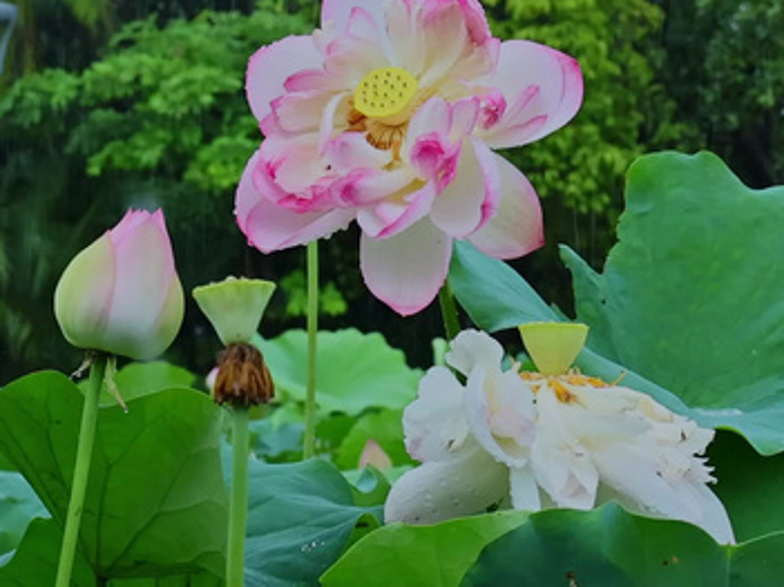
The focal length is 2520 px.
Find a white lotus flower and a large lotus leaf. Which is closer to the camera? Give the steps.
White lotus flower: pixel (546, 443), depth ≈ 143.5 cm
Large lotus leaf: pixel (126, 463), depth ≈ 159.7 cm
Depths: 143.5 < 159.7
Answer: white lotus flower
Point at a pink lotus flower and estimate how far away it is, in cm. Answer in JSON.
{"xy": [403, 132], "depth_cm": 159.5}
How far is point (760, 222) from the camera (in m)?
1.98
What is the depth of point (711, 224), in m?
1.98
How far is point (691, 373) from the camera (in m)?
1.89
